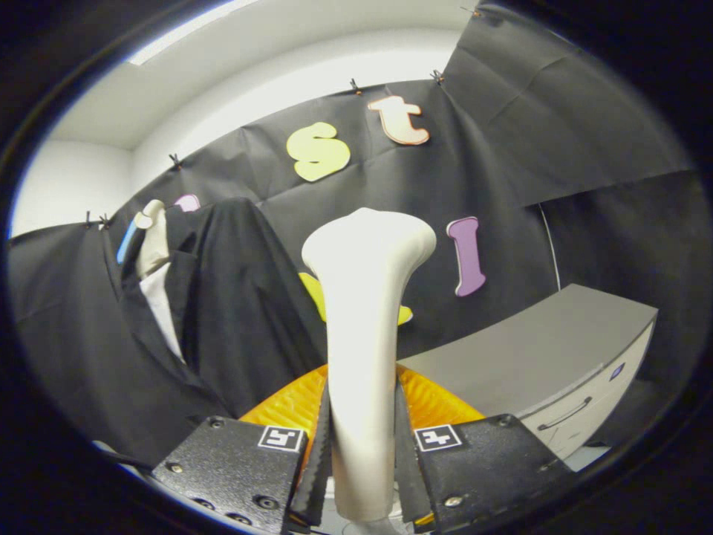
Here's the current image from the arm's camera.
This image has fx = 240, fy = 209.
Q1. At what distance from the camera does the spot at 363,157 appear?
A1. 72.1 cm

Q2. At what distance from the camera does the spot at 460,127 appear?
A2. 67.9 cm

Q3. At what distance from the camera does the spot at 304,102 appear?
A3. 70.7 cm

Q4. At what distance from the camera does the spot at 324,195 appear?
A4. 73.3 cm

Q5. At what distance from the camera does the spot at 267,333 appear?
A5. 29.4 cm

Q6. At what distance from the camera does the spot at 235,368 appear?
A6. 28.2 cm

